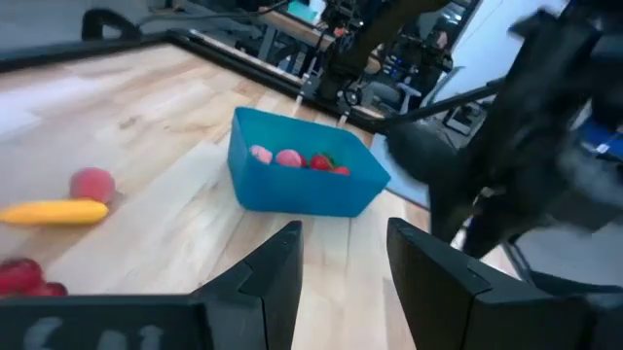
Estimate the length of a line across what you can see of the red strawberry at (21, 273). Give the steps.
True size ≈ 1.9 cm
Edges: (21, 259), (21, 290)
Size in pixels = 290 - 259 = 31 px
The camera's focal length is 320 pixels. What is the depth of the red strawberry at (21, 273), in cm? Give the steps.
Distance from the camera = focal length · true size / size in pixels = 320 · 1.9 / 31 = 19.6 cm
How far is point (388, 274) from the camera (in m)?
0.35
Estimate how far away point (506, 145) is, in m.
0.24
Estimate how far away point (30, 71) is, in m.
0.39
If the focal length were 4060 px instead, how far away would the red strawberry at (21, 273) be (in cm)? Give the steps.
Distance from the camera = focal length · true size / size in pixels = 4060 · 1.9 / 31 = 248.8 cm
